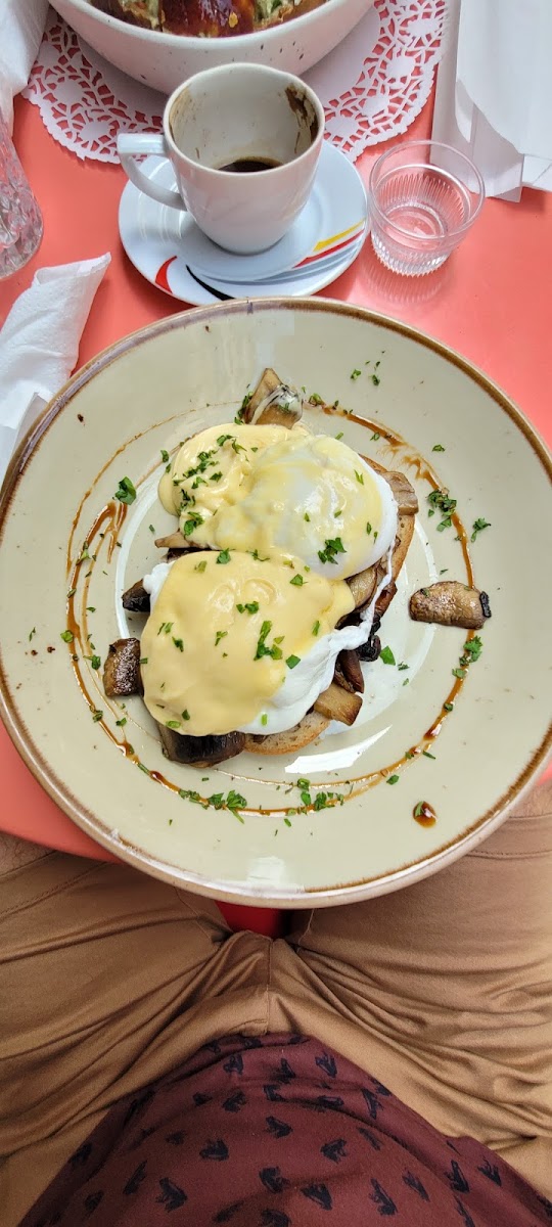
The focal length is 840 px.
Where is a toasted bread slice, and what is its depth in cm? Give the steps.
Pixel: (288, 736)
Endpoints: (244, 748), (329, 722)
Span in pixels = √((329 − 244)² + (748 − 722)²) = 89 px
True span ≈ 4.0 cm
Distance from the camera = focal length × true span / span in pixels = 840 × 4.0 / 89 = 37.8 cm
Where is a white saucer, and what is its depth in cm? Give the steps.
Pixel: (195, 252)
Endpoints: (127, 252), (364, 227)
Span in pixels = √((364 − 127)² + (252 − 227)²) = 238 px
True span ≈ 12.8 cm
Distance from the camera = focal length × true span / span in pixels = 840 × 12.8 / 238 = 45.2 cm
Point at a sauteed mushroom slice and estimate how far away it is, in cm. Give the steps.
Pixel: (200, 747)
Endpoints: (162, 744), (241, 748)
Span in pixels = √((241 − 162)² + (748 − 744)²) = 79 px
True span ≈ 3.5 cm
Distance from the camera = focal length × true span / span in pixels = 840 × 3.5 / 79 = 37.2 cm
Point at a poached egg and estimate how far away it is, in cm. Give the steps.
Pixel: (282, 497)
Endpoints: (170, 470), (395, 524)
Span in pixels = √((395 − 170)² + (524 − 470)²) = 231 px
True span ≈ 10.4 cm
Distance from the camera = focal length × true span / span in pixels = 840 × 10.4 / 231 = 37.8 cm
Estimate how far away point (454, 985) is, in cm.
47.9
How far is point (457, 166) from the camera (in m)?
0.476
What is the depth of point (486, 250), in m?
0.464
